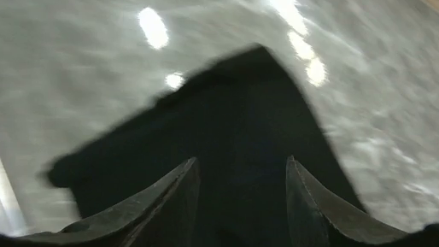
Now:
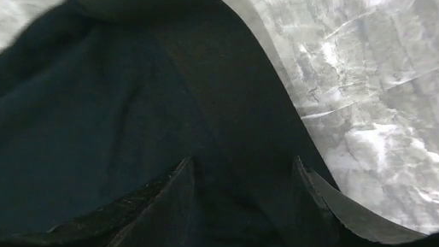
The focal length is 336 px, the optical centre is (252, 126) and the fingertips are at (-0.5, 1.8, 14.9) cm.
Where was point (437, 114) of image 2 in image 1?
[406, 132]
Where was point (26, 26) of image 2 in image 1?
[185, 82]
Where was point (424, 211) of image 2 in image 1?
[406, 197]
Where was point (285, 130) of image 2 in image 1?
[313, 143]
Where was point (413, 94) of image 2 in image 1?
[390, 120]
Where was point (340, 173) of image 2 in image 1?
[348, 171]
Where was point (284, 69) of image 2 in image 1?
[313, 106]
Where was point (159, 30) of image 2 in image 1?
[253, 85]
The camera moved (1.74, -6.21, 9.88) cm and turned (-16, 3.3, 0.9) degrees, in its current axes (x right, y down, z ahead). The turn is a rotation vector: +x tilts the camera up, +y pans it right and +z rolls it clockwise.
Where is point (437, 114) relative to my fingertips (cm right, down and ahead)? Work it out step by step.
In image 1: (406, 132)
Lens distortion: small
Corrected for the turn = (406, 132) rotated by (16, -3.3, -0.9) degrees = (387, 35)
Shift in y = 35 - 114 = -79 px
Pixels from centre = 35 - 126 = -91 px
Depth = (focal length * move down - pixels from centre * move ahead) / shift = (336 * (-6.21) - (-91) * 9.88) / (-79) = (-2086.56 - (-899.08)) / (-79) = -1187.48 / (-79) = 15.0 cm
Right of the camera = (x - centre x) * depth / focal length = (437 - 252) * 15.0 / 336 = 8.3 cm
Down from the camera = (y - centre y) * depth / focal length = (114 - 126) * 15.0 / 336 = -0.5 cm
Offset = (right, down, depth) - fingertips = (8.3, -0.5, 15.0) - (-0.5, 1.8, 14.9) = (8.8, -2.3, 0.1) cm
Between the fingers? no
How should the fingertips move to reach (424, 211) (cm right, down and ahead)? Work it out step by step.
In image 1: (406, 197)
Lens distortion: small
Corrected for the turn = (406, 197) rotated by (16, -3.3, -0.9) degrees = (381, 99)
Shift in y = 99 - 211 = -112 px
Pixels from centre = 99 - 126 = -27 px
Depth = (focal length * move down - pixels from centre * move ahead) / shift = (336 * (-6.21) - (-27) * 9.88) / (-112) = (-2086.56 - (-266.76)) / (-112) = -1819.8 / (-112) = 16.2 cm
Right of the camera = (x - centre x) * depth / focal length = (424 - 252) * 16.2 / 336 = 8.3 cm
Down from the camera = (y - centre y) * depth / focal length = (211 - 126) * 16.2 / 336 = 4.1 cm
Offset = (right, down, depth) - fingertips = (8.3, 4.1, 16.2) - (-0.5, 1.8, 14.9) = (8.8, 2.3, 1.3) cm
Between the fingers? no
